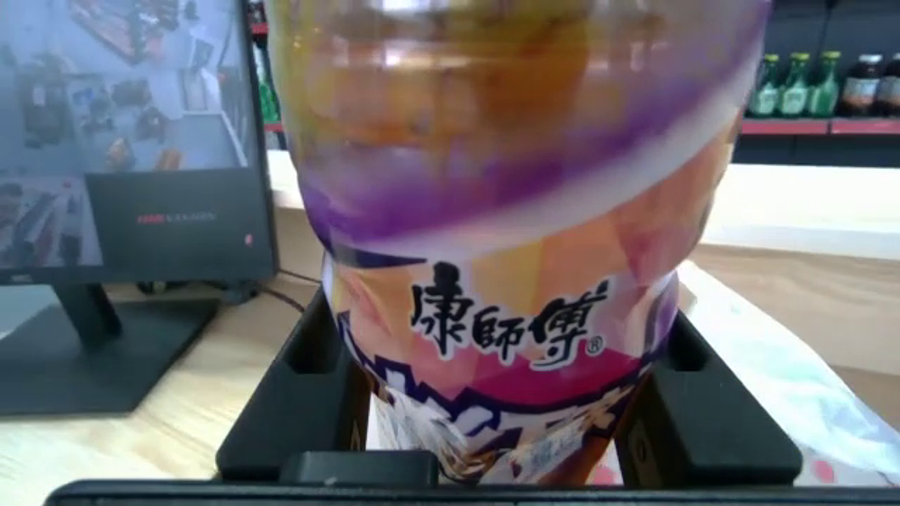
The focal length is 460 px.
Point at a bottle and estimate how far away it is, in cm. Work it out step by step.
Pixel: (795, 90)
Endpoints: (790, 117), (801, 53)
Size in the image = sqrt((801 - 790)^2 + (117 - 53)^2) = 65 px
True size: about 21.3 cm
Distance = focal length * true size / size in the image = 460 * 21.3 / 65 = 150.7 cm
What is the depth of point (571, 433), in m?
0.078
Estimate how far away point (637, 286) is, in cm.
6.4
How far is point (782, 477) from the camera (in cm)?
6.5
